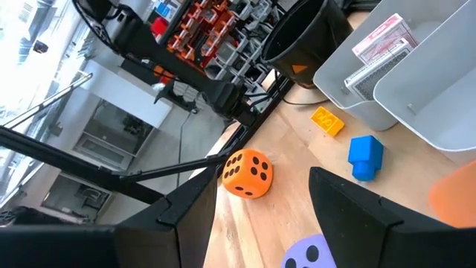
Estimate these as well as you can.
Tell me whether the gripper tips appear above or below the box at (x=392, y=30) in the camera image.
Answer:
below
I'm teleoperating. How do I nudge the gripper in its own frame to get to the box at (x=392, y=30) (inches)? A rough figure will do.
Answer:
right 8, up 3 and forward 10
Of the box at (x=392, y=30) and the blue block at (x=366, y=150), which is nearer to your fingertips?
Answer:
blue block
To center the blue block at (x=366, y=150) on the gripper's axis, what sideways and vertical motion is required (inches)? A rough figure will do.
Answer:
right 6 and down 3
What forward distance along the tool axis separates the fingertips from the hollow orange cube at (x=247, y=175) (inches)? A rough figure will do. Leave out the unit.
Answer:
12
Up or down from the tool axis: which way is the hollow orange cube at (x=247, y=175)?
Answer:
down
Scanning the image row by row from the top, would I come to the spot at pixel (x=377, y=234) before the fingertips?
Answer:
no
